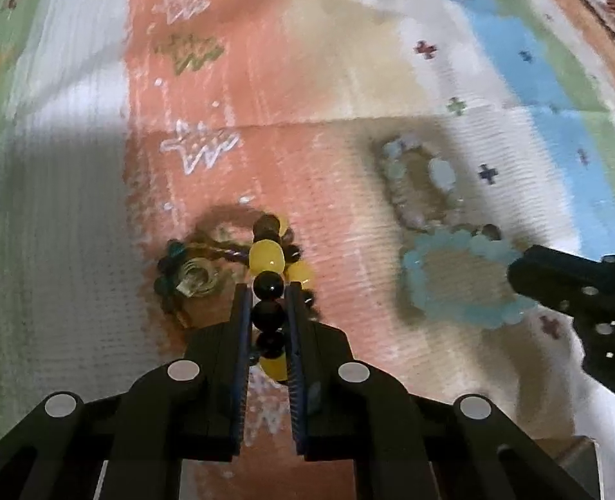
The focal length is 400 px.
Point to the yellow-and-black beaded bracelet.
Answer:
[267,255]

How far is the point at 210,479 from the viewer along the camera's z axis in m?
0.150

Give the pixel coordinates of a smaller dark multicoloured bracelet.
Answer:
(188, 275)

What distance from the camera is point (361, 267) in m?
0.209

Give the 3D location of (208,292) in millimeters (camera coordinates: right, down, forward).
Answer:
(-46, 21, 182)

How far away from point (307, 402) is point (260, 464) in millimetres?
112

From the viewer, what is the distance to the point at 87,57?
0.665ft

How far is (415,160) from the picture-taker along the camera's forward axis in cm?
24.4

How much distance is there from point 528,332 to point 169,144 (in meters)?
0.245

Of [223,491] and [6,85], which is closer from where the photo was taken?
[223,491]

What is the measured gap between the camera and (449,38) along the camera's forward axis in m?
0.302

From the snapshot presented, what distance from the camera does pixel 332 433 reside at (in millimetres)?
67

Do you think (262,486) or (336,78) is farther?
(336,78)

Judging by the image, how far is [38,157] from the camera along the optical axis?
0.172 metres

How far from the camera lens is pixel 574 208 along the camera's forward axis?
0.275 m

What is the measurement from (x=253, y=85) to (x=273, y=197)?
0.079 m

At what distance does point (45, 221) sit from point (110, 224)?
0.117ft

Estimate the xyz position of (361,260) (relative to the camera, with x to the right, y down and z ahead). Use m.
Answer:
(0.029, 0.006, 0.210)

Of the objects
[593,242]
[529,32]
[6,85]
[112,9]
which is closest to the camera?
[6,85]
